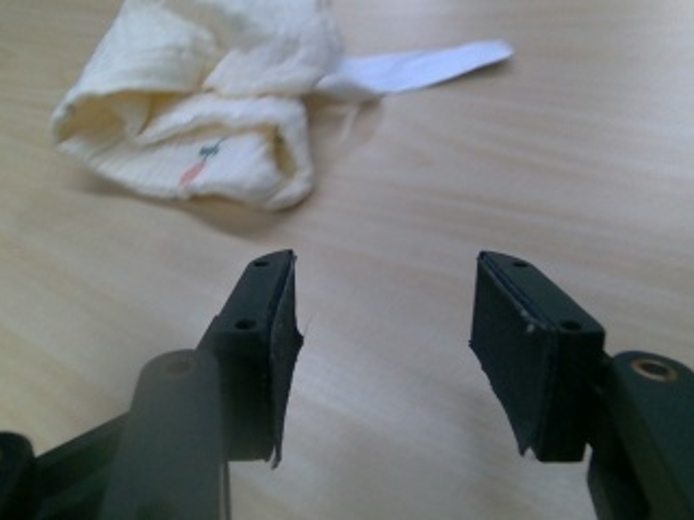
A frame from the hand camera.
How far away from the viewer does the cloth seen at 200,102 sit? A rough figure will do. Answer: 0.22 metres.
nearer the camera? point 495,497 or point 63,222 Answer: Point 495,497.
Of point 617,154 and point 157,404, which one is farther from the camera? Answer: Point 617,154.
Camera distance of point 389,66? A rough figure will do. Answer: 0.24 metres.
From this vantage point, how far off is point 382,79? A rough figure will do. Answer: 0.23 metres.
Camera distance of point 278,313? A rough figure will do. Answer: 0.08 metres.
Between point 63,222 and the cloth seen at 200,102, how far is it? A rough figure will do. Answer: 0.08 metres.
